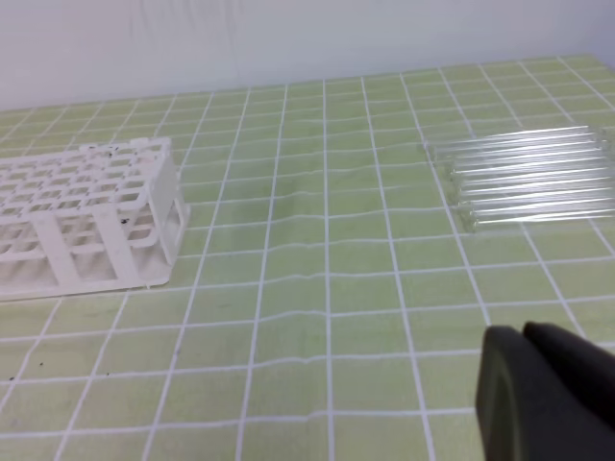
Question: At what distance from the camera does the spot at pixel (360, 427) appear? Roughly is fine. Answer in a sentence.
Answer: It's 29 cm away.

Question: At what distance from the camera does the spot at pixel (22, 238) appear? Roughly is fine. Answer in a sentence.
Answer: It's 40 cm away.

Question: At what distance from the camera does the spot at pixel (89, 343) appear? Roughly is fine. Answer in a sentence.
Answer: It's 37 cm away.

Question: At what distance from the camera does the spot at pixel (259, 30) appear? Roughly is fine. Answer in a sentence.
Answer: It's 71 cm away.

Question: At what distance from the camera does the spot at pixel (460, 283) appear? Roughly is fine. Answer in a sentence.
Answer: It's 38 cm away.

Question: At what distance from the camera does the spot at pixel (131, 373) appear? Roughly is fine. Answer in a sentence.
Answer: It's 34 cm away.

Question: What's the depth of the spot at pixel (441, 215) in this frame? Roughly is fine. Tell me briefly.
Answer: Somewhere near 44 cm.

